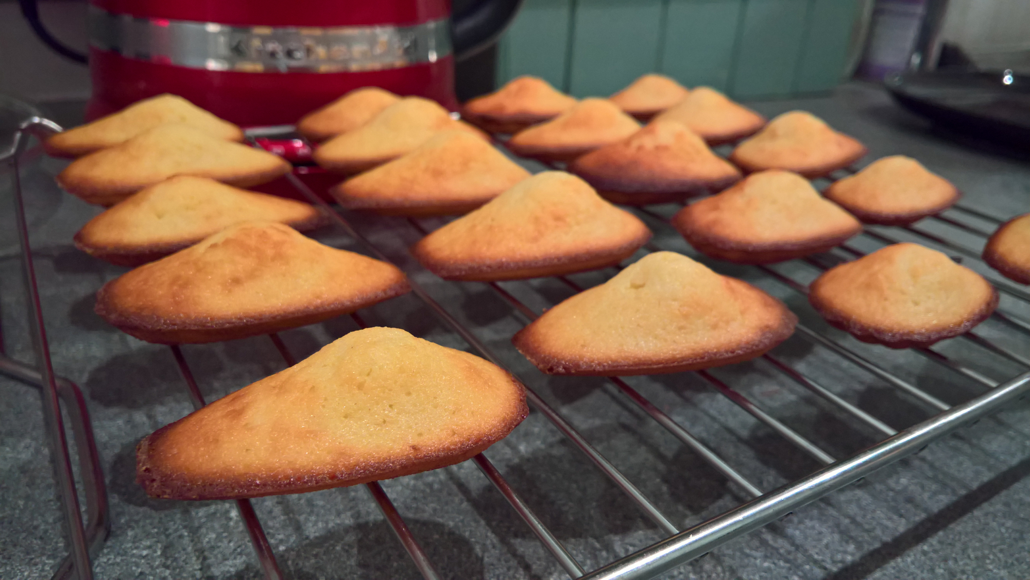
From the camera, how far is the chrome band on kettle?
A: 656 millimetres B: 256 millimetres C: 410 millimetres
C
The chrome band on kettle, length end to end?
A: 105 millimetres B: 176 millimetres
B
I need the length of the red kettle base.
A: 809 millimetres B: 182 millimetres C: 1705 millimetres D: 384 millimetres
B
Quick one: depth of the red kettle base?
A: 421 millimetres B: 224 millimetres
A
Next, the distance between the red kettle base near (255, 88) and the chrome band on kettle near (268, 45).
A: 13 millimetres B: 42 millimetres C: 7 millimetres D: 23 millimetres
D
